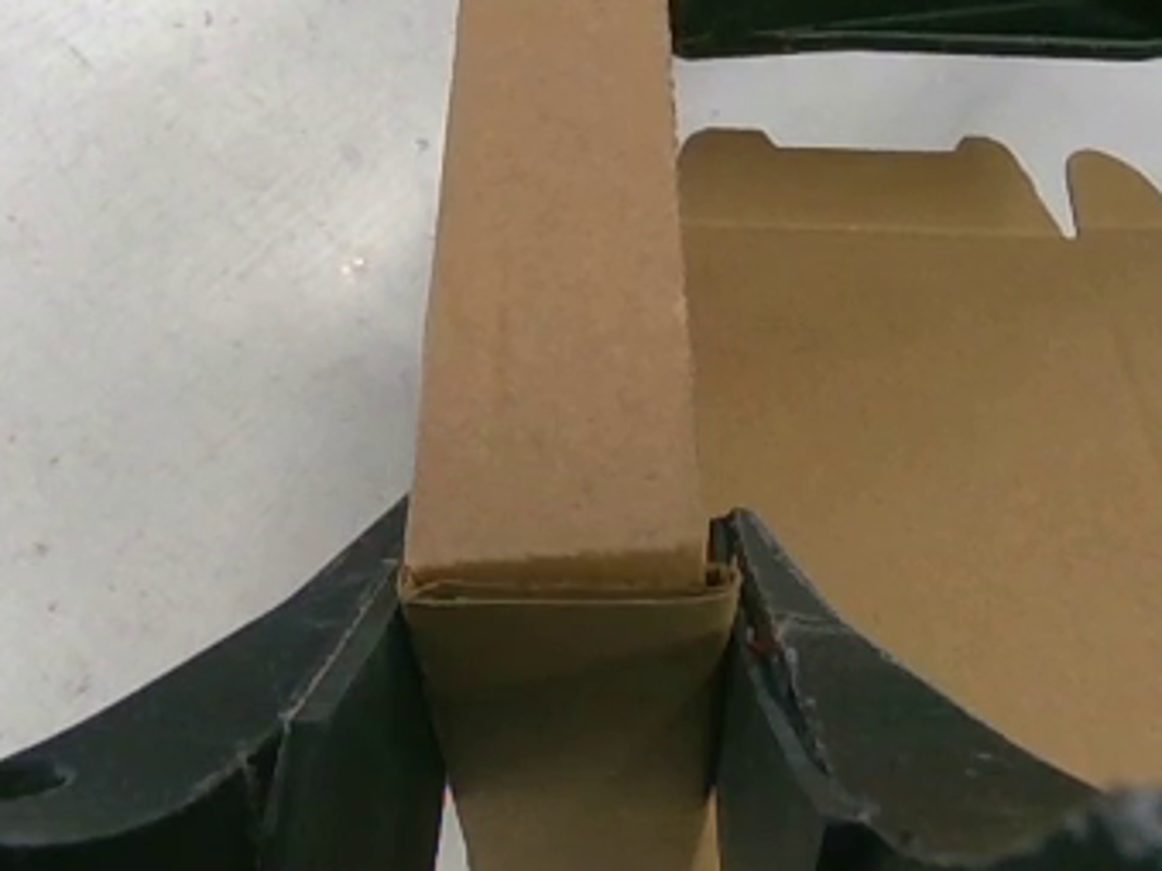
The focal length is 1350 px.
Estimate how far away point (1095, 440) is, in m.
0.222
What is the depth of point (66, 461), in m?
0.301
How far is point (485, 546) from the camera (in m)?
0.105
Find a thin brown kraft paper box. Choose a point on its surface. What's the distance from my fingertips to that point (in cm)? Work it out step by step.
Where the fingertips would meet: pixel (581, 534), depth: about 14.9 cm
Thin brown kraft paper box: pixel (570, 601), depth: about 10.5 cm
Ahead = object depth - fingertip depth = 10.5 - 14.9 = -4.4 cm
Right of the fingertips: about 0.1 cm
Down from the fingertips: about 0.0 cm
Straight-line distance = sqrt(ahead^2 + right^2 + down^2) = sqrt((-4.4)^2 + 0.1^2 + 0.0^2) = 4.4 cm
